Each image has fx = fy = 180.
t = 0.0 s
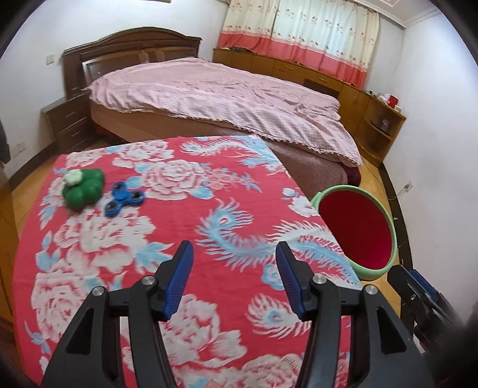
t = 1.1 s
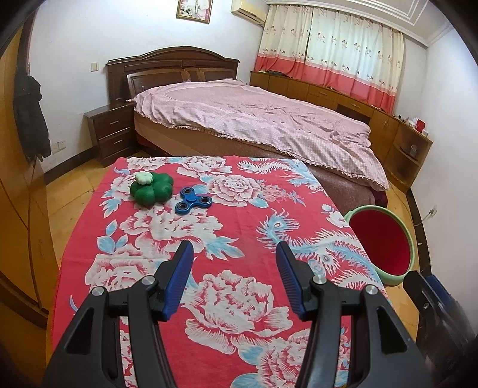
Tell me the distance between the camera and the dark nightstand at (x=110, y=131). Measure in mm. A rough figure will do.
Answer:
1257 millimeters
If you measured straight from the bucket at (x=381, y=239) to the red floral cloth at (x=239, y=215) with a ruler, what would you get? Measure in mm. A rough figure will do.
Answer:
465 millimeters
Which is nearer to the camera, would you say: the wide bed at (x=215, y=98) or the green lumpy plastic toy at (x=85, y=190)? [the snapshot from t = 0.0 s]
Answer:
the green lumpy plastic toy
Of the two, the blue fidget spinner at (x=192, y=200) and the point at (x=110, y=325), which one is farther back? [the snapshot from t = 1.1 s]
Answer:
the blue fidget spinner at (x=192, y=200)
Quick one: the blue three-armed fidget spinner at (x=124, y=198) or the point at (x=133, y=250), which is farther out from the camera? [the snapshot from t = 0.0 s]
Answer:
the blue three-armed fidget spinner at (x=124, y=198)
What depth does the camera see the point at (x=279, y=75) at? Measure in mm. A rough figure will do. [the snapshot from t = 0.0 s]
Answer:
2404 millimeters
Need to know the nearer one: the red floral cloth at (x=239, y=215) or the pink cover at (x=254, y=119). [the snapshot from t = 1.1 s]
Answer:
the red floral cloth
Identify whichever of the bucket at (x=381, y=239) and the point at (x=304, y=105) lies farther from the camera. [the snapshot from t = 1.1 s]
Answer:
the point at (x=304, y=105)
